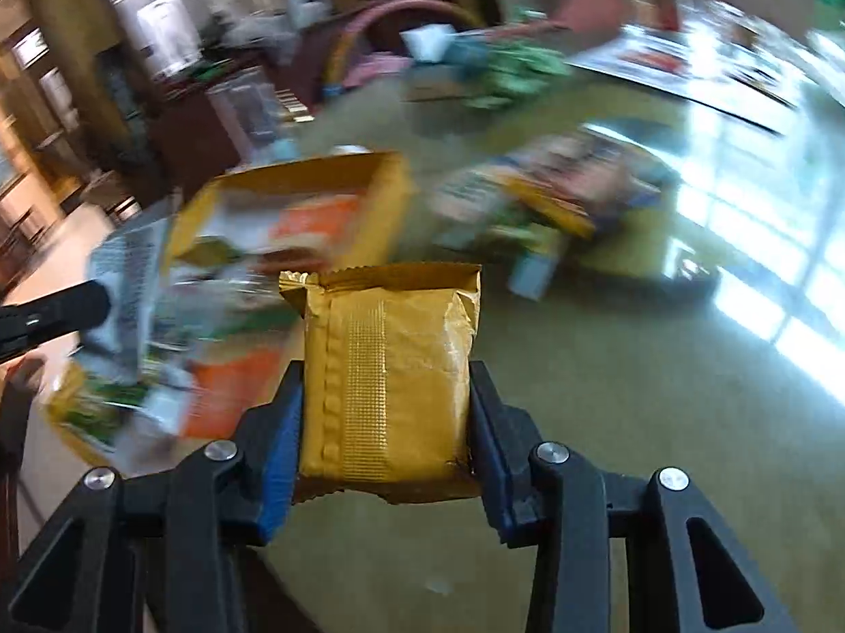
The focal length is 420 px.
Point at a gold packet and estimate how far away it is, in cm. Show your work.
Location: (389, 334)
Edges: (304, 384), (468, 381)
Apparent size = √((468 - 304)² + (384 - 381)²) = 164 px
True size ≈ 4.3 cm
Depth = focal length × true size / apparent size = 420 × 4.3 / 164 = 11.0 cm
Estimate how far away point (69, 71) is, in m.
1.00
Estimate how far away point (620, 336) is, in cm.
23.4
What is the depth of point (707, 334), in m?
0.21
